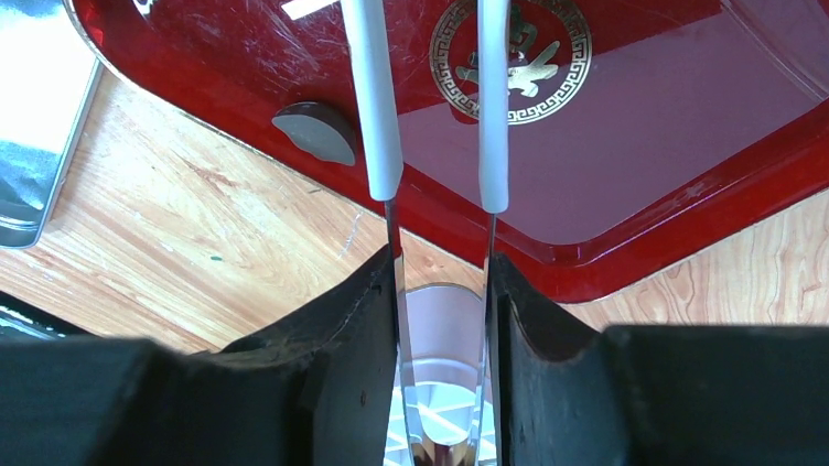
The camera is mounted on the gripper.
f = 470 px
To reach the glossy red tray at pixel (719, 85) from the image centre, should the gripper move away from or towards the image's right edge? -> towards
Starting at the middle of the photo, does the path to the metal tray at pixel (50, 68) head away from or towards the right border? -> away from
